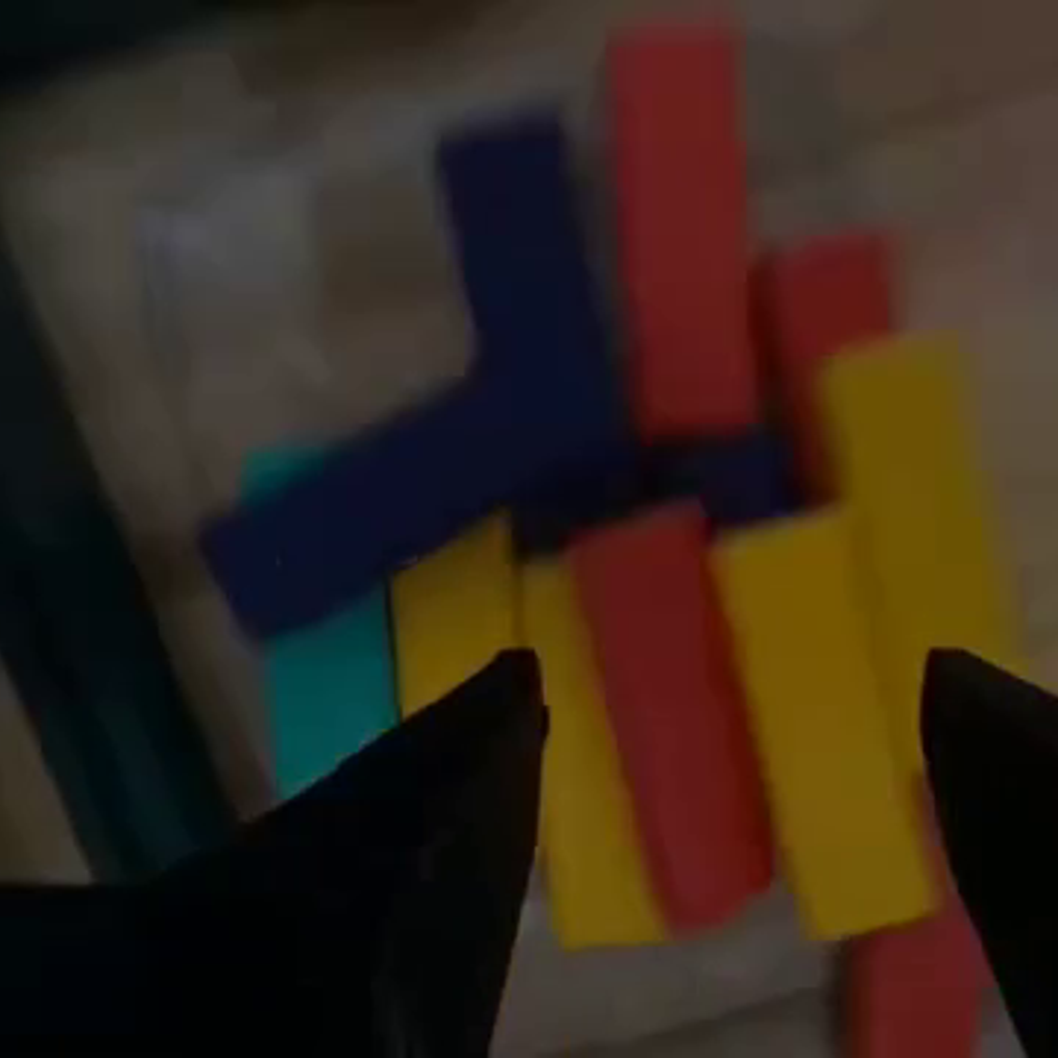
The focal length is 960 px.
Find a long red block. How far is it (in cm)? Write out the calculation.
Position in the image: (642, 568)
Edges: (633, 518), (719, 921)
Apparent size = √((719 - 633)² + (921 - 518)²) = 412 px
Physical size ≈ 7.6 cm
Distance = focal length × physical size / apparent size = 960 × 7.6 / 412 = 17.7 cm
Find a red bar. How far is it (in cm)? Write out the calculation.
Position in the image: (674, 89)
Edges: (619, 235), (745, 227)
Apparent size = √((745 - 619)² + (235 - 227)²) = 126 px
Physical size ≈ 2.3 cm
Distance = focal length × physical size / apparent size = 960 × 2.3 / 126 = 17.5 cm
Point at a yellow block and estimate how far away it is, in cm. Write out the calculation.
Position in the image: (839, 783)
Edges: (774, 525), (875, 927)
Apparent size = √((875 - 774)² + (927 - 525)²) = 414 px
Physical size ≈ 7.5 cm
Distance = focal length × physical size / apparent size = 960 × 7.5 / 414 = 17.4 cm
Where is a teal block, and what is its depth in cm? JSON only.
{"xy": [330, 659], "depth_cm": 17.9}
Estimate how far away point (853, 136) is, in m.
0.20
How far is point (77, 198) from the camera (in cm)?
19.1
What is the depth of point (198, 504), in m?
0.20
